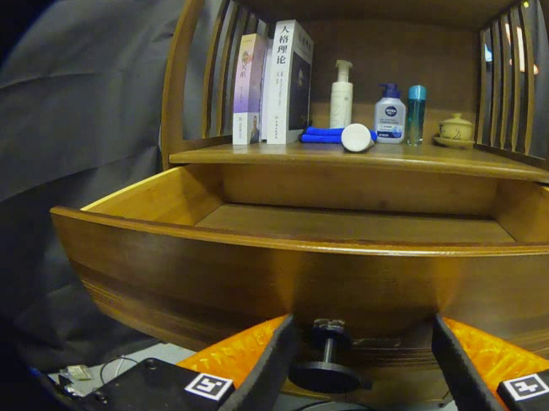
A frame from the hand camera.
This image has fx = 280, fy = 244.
At what distance from the camera does the white tube near (357, 137) appear? Answer: Approximately 0.311 meters
At what distance from the camera does the teal bottle near (416, 113) appear? Answer: Approximately 0.460 meters
At what distance from the camera does the spot at (283, 40) appear? Answer: Approximately 0.402 meters
At what distance from the camera does the blue cloth near (323, 132) appear? Answer: Approximately 0.470 meters
At what distance from the camera does the pump bottle near (341, 94) appear? Answer: Approximately 0.494 meters
At what distance from the camera does the lidded pot near (457, 130) appear? Answer: Approximately 0.432 meters
